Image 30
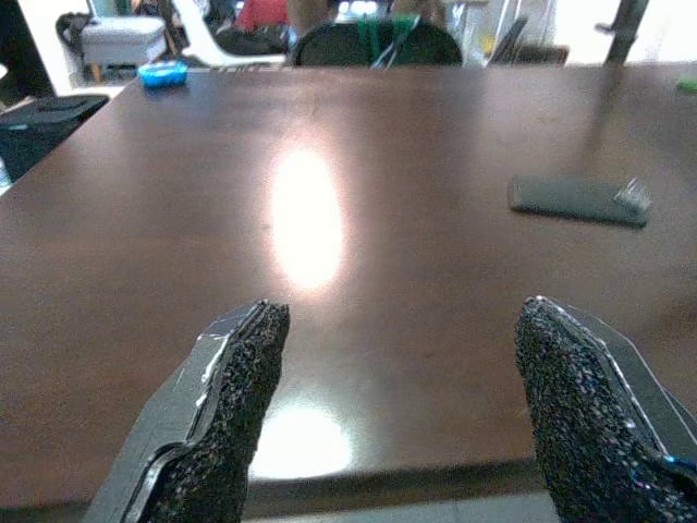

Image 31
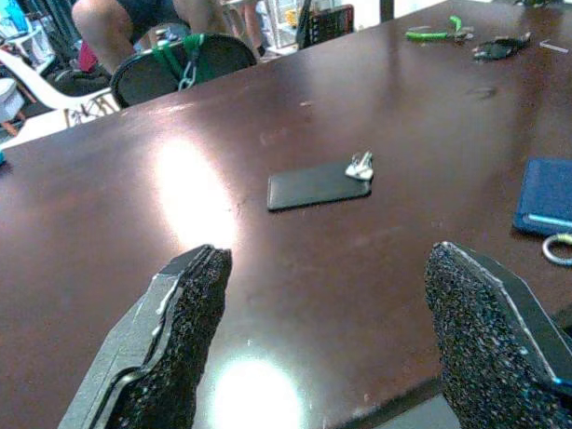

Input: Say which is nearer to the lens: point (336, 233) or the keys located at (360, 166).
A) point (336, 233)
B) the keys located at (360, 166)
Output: A
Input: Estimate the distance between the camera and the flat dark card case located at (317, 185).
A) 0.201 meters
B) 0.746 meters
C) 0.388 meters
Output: C
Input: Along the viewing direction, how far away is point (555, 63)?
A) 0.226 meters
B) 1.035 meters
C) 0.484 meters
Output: C
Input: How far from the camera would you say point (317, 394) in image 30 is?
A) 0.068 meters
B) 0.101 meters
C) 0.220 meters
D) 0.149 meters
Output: C
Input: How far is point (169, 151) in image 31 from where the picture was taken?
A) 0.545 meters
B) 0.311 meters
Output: A
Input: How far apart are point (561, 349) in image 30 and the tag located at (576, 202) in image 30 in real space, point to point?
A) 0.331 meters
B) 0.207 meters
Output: A
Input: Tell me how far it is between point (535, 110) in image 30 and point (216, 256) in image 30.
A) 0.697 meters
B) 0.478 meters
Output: B
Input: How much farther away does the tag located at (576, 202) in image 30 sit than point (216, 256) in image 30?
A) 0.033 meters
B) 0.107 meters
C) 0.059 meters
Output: C
